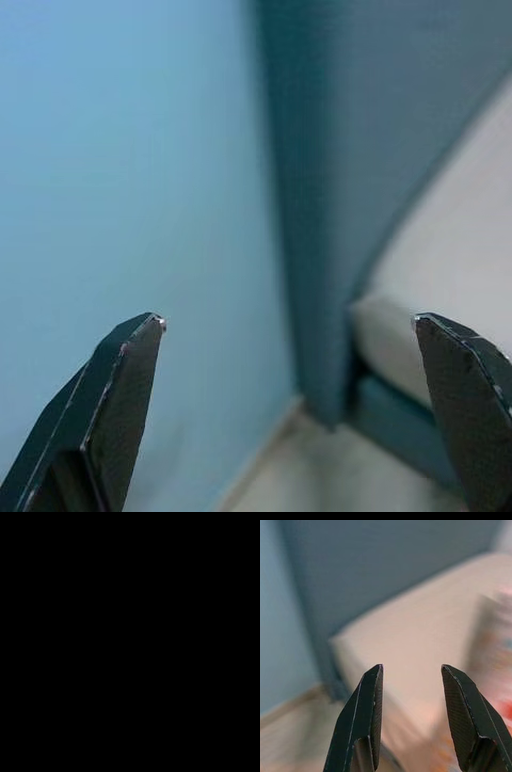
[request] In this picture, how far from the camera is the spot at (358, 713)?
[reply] 3.0 inches.
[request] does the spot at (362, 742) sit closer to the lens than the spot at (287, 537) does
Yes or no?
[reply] Yes.
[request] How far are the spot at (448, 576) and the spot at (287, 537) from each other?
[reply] 24.0 inches.
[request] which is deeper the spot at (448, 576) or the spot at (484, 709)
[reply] The spot at (448, 576).
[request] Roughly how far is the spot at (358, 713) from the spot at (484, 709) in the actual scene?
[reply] 1.8 inches.
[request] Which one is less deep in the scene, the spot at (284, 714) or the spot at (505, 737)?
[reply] The spot at (505, 737).
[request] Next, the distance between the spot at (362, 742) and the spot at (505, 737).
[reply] 1.8 inches.
